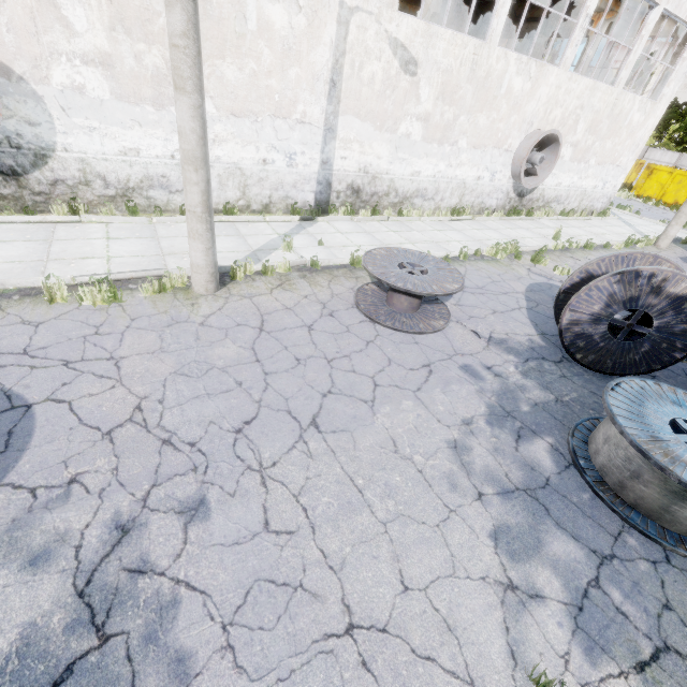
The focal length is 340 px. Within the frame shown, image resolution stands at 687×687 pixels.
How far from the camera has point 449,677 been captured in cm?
267

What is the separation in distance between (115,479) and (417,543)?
312cm

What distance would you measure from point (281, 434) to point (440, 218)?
1190 cm

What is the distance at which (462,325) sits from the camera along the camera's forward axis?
7.12m

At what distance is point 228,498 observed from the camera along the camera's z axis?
11.5 ft

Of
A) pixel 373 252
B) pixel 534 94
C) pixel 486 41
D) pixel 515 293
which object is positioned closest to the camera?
pixel 373 252

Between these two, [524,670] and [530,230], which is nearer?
[524,670]

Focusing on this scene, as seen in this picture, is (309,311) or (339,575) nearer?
(339,575)

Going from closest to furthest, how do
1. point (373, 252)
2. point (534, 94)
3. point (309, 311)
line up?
1. point (309, 311)
2. point (373, 252)
3. point (534, 94)

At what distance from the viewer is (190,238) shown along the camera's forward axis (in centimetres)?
593

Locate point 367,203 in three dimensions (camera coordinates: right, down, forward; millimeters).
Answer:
(832, -4827, 11836)

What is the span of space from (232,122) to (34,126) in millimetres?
4195

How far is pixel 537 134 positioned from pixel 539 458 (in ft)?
47.2

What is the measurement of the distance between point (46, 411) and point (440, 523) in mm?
4623

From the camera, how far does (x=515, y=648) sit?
2889mm

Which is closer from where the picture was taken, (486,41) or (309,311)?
(309,311)

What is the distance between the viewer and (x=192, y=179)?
533 cm

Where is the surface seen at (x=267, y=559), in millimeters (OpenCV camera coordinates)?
(-688, 1968, 3125)

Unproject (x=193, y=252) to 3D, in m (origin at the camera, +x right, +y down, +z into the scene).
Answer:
(-2.63, -1.60, 6.04)

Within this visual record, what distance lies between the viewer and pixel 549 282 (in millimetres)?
9922

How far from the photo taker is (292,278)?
7602 mm

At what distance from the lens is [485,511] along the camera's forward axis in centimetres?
385

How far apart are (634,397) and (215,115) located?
34.5 ft
